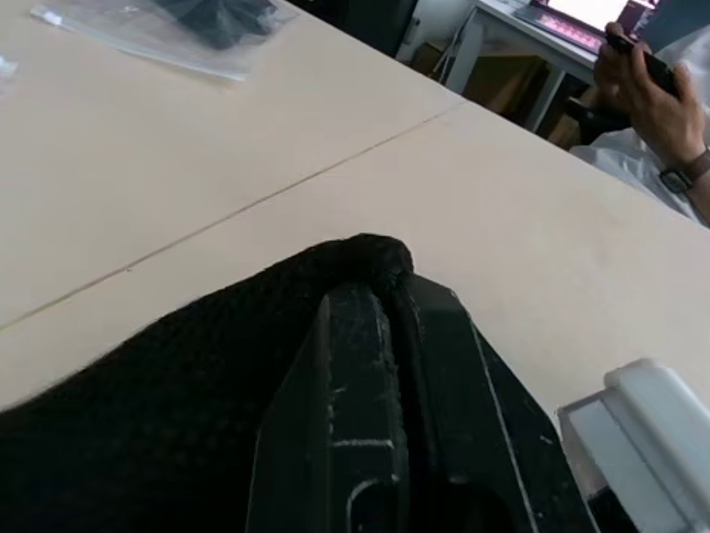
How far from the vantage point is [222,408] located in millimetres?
92

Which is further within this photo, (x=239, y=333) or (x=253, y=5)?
(x=253, y=5)

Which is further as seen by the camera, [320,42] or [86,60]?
[320,42]

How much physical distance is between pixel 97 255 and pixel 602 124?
3.310 ft

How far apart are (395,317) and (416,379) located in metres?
0.014

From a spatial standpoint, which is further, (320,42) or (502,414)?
(320,42)

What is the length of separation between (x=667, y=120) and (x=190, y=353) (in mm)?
919

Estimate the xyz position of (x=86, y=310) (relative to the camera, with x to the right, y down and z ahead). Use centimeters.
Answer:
(-11.8, 1.9, 26.1)

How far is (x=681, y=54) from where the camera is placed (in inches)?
40.80

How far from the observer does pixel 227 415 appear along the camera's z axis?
91 millimetres

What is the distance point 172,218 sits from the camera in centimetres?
33.3

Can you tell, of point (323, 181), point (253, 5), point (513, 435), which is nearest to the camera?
point (513, 435)

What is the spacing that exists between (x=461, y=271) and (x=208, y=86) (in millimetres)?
254

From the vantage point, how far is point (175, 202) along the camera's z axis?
345 mm

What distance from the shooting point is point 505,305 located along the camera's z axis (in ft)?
1.249

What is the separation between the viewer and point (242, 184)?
15.17 inches

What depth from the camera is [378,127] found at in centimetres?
53.4

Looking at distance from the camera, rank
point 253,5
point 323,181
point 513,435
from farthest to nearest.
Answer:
point 253,5, point 323,181, point 513,435

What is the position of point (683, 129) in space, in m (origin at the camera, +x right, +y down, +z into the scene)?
(0.457, -0.192, 0.861)

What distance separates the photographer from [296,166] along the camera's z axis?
42.8 centimetres

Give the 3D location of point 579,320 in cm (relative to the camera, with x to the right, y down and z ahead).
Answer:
(14.2, 3.5, 39.6)

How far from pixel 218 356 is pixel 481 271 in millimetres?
324

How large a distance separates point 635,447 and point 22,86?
41.0 cm
